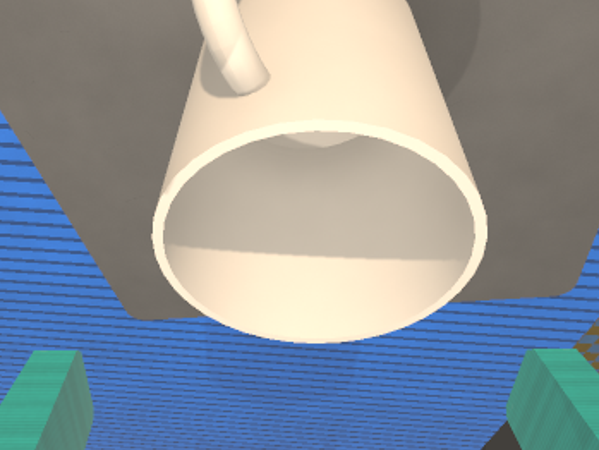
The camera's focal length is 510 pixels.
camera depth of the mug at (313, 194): 23 cm.
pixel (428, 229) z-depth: 18 cm.
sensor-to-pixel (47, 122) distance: 24 cm.
